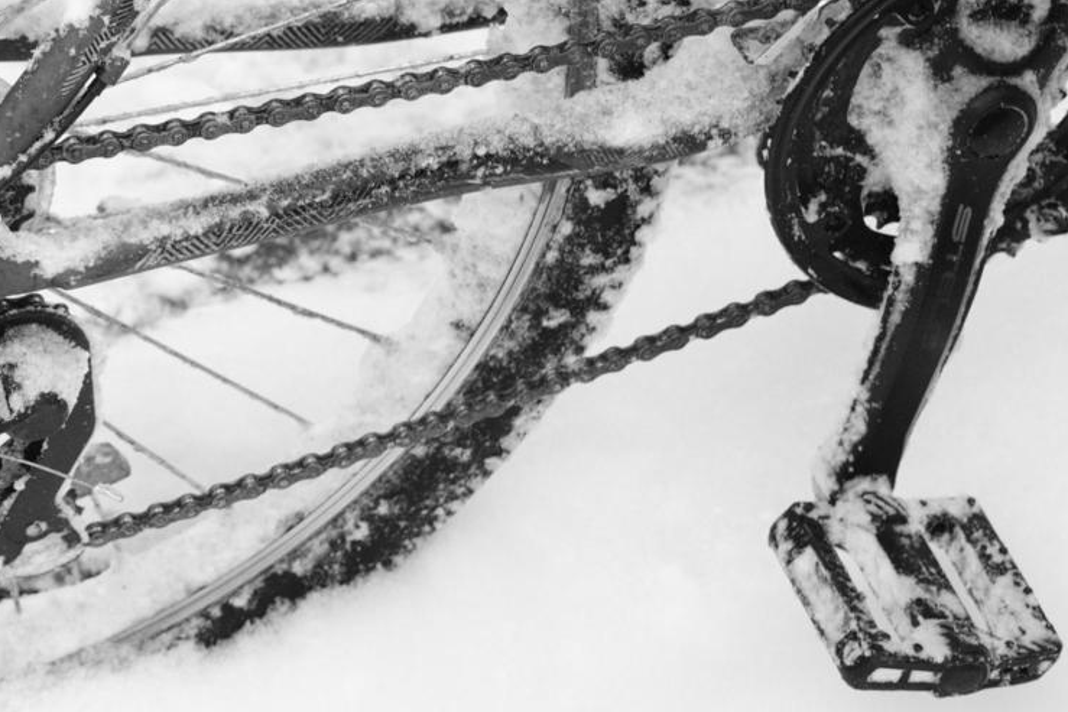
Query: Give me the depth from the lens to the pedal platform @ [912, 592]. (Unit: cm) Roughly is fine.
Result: About 105 cm.
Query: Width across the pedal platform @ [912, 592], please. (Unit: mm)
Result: About 79 mm.
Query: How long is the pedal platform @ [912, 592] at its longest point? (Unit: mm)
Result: About 117 mm.
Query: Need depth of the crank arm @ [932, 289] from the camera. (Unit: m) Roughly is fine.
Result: About 1.02 m.
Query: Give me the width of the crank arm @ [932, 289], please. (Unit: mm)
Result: About 30 mm.
